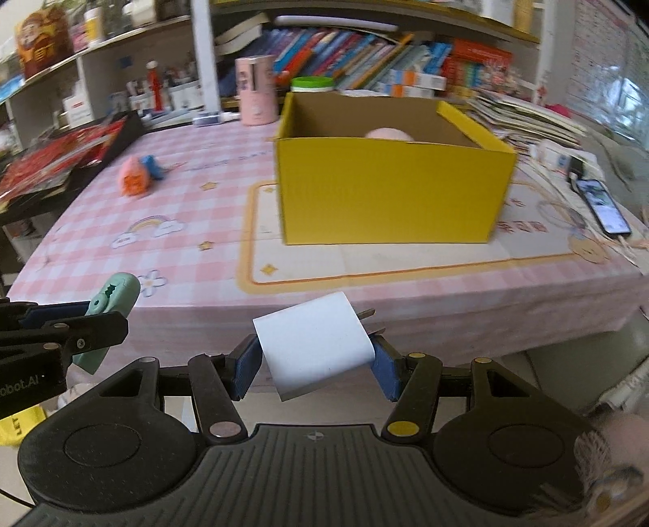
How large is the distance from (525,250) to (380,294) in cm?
21.9

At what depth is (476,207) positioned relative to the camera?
0.942 feet

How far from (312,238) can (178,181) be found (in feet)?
0.90

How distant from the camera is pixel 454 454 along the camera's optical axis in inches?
1.81

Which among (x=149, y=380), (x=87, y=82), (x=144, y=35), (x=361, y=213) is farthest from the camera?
(x=144, y=35)

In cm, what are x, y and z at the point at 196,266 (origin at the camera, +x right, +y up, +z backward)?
(-12.2, 0.4, -30.1)

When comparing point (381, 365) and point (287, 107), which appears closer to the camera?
point (381, 365)

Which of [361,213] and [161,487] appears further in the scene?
[361,213]

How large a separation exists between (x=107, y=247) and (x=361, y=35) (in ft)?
2.51

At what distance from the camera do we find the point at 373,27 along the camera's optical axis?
59.4cm

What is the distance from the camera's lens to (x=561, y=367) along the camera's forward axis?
0.76 metres

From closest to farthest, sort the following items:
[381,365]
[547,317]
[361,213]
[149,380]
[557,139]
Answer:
[149,380]
[381,365]
[361,213]
[547,317]
[557,139]

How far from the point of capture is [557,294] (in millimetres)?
290

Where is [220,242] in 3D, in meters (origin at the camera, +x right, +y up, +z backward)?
(-0.104, 0.030, -0.328)

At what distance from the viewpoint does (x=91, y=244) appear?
13.16 inches

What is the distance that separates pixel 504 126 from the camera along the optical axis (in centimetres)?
54.9

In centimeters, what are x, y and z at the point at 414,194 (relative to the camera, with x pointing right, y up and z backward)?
(9.7, 7.3, -27.6)

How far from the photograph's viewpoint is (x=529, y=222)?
0.36m

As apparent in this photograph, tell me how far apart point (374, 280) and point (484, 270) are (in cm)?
12.8

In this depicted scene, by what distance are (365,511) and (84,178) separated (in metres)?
0.69

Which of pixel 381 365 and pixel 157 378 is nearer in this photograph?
pixel 157 378

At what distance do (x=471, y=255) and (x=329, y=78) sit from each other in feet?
1.74

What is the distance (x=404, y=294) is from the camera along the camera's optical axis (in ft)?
0.90
